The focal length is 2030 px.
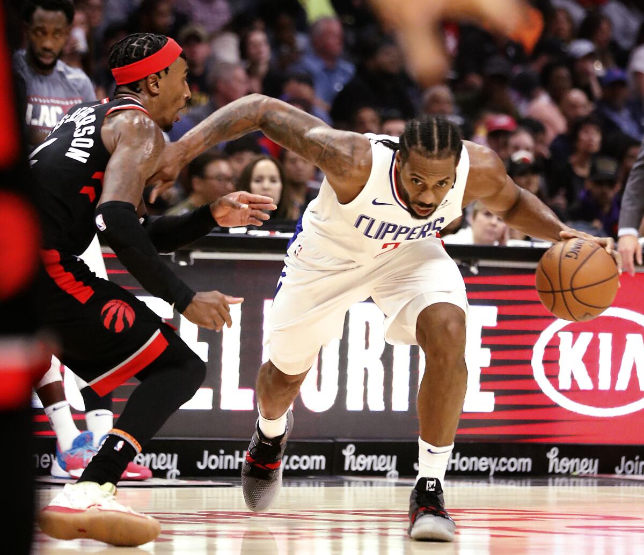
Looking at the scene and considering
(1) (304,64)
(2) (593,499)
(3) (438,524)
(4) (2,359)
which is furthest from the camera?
(1) (304,64)

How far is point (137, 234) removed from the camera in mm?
6578

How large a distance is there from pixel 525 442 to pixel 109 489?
5.88m

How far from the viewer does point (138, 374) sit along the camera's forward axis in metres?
7.14

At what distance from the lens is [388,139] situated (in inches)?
323

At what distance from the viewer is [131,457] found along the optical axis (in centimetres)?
682

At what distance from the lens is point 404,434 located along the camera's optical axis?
11.8 m

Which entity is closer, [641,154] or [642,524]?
[642,524]

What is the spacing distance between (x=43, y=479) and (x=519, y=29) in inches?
640

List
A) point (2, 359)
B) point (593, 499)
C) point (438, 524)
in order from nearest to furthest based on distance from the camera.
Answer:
1. point (2, 359)
2. point (438, 524)
3. point (593, 499)

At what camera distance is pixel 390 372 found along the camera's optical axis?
1173 centimetres

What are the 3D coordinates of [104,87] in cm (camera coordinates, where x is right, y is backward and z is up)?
(-195, -1812, 170)

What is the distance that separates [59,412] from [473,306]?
288 centimetres

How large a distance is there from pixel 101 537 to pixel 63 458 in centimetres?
376

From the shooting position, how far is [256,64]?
19984 mm

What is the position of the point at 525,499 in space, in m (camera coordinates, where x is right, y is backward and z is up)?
(1.05, -10.43, -1.14)

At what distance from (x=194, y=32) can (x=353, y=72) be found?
3356 millimetres

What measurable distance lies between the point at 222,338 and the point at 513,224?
2.69 metres

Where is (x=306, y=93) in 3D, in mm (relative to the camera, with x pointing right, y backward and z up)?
(-144, -19125, 1737)

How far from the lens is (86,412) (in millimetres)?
10305

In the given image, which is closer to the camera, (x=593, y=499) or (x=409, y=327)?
(x=409, y=327)

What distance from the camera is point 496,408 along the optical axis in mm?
12055

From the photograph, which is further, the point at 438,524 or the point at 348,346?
the point at 348,346
